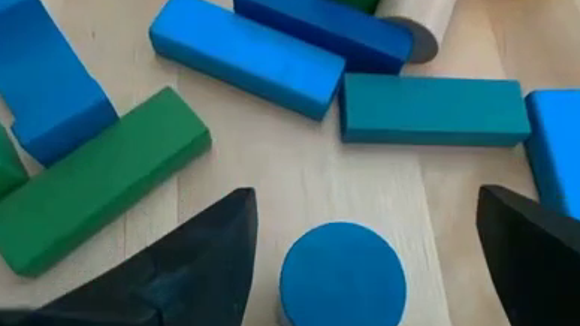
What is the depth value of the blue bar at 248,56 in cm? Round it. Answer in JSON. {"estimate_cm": 18}
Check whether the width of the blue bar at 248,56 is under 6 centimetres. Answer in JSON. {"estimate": true}
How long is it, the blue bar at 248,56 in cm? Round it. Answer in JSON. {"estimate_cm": 7}
